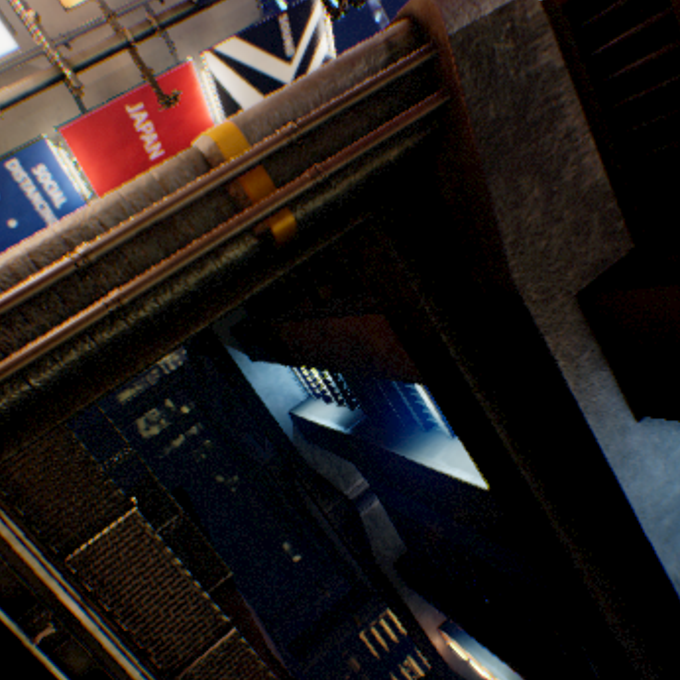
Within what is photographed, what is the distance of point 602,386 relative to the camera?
28.5 ft

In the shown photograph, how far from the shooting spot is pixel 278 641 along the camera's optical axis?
31.5 m

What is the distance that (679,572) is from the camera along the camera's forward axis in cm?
923

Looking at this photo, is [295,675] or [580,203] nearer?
[580,203]

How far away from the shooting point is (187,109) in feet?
65.5

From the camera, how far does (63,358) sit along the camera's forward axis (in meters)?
6.97

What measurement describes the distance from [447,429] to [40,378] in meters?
14.5

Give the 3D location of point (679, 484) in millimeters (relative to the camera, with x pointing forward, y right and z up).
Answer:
(9207, 5204, -2237)

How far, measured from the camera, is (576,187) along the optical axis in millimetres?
8518

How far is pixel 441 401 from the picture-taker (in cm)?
1088

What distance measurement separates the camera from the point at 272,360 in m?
29.3

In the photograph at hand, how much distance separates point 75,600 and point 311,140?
706 centimetres

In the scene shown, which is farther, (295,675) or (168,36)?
(295,675)

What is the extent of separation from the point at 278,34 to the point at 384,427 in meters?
13.7

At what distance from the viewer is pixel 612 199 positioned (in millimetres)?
8721

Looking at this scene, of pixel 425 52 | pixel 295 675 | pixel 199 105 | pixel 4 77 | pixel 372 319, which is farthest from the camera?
pixel 295 675

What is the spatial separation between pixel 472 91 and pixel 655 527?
674 cm

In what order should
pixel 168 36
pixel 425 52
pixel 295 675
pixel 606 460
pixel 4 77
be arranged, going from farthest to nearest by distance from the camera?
pixel 295 675 → pixel 168 36 → pixel 4 77 → pixel 606 460 → pixel 425 52

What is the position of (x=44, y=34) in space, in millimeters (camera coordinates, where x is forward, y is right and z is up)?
(8300, -3601, 3692)

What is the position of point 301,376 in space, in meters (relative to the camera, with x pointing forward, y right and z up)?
(32.63, -1.90, -2.04)

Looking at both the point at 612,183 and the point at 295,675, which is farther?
the point at 295,675

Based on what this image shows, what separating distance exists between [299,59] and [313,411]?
16098 millimetres

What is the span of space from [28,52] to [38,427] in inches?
537
